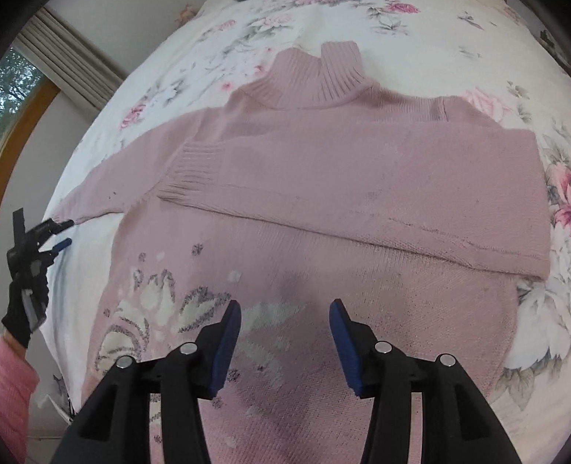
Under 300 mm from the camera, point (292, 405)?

Yes

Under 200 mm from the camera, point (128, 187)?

No

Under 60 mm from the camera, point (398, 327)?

No

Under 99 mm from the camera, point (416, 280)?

No

